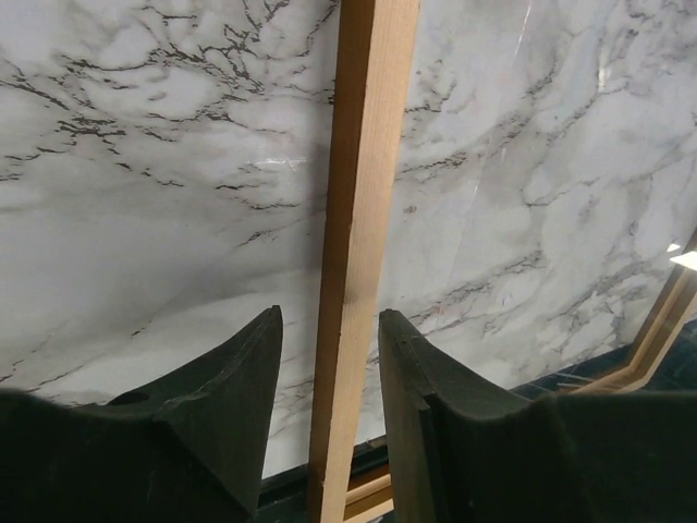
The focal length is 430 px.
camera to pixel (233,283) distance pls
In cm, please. 15.8 cm
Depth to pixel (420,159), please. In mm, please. 169 mm
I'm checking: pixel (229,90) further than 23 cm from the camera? no
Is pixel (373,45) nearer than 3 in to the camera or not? no
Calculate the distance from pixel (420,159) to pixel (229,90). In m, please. 0.078 m
